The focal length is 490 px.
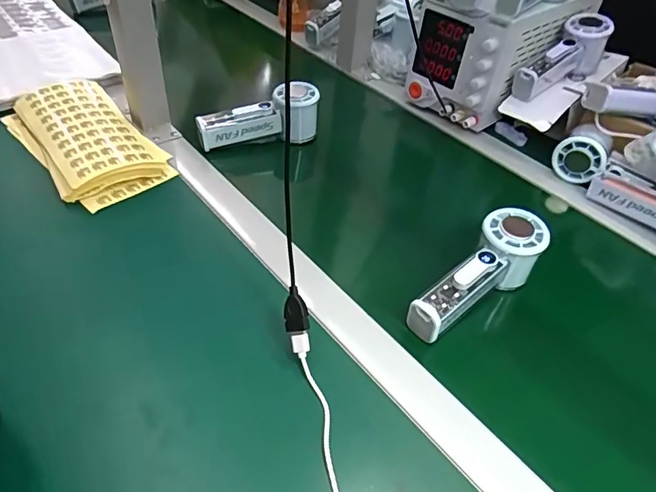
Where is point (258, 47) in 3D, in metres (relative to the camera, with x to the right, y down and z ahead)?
(-0.153, -0.437, 1.074)

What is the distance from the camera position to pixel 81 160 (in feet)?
1.709

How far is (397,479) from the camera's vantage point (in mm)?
334

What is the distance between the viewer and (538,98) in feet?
2.079

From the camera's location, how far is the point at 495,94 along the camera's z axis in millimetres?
622

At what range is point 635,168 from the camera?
56.3cm

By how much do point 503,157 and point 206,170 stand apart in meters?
0.377

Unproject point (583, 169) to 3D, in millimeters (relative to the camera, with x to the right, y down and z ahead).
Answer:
(298, -89, 581)

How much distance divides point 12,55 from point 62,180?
1.189ft

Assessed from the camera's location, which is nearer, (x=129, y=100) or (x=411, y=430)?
(x=411, y=430)

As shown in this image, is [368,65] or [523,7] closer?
[523,7]

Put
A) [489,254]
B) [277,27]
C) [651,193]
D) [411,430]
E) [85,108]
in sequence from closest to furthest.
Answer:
[411,430]
[489,254]
[651,193]
[85,108]
[277,27]

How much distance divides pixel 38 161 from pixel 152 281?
221 mm

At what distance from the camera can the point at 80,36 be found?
0.786 meters

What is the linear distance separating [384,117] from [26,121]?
1.685 ft

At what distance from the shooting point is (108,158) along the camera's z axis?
0.522 meters

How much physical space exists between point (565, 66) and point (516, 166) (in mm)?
142

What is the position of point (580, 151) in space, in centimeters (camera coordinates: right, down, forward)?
(29.1, -10.9, 57.4)

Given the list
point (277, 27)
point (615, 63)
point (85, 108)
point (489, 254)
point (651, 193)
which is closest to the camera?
point (489, 254)

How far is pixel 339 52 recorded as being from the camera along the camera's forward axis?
2.496 ft

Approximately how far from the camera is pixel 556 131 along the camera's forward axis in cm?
61.2

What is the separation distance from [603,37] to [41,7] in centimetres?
93.6

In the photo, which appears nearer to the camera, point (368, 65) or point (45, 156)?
point (45, 156)
